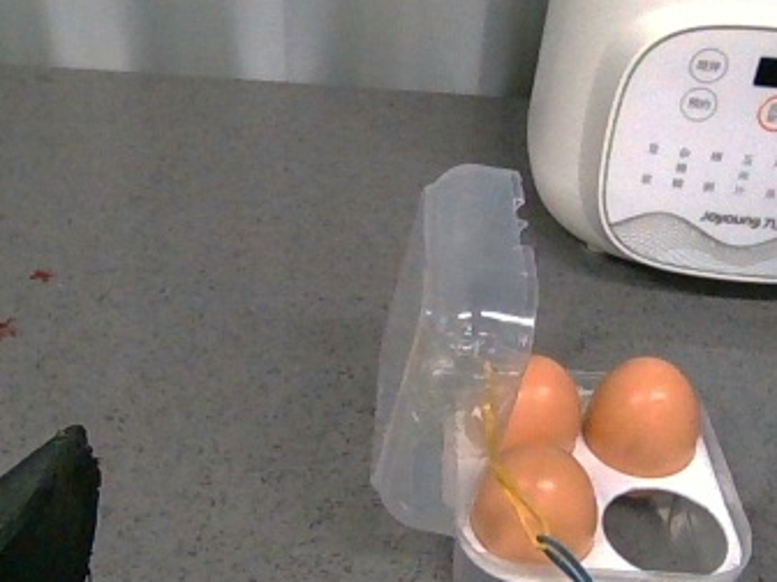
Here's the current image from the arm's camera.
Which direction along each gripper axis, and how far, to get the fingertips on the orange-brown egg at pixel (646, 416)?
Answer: right 8.2 cm, down 14.0 cm and forward 17.9 cm
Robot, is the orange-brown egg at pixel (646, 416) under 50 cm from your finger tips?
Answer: yep
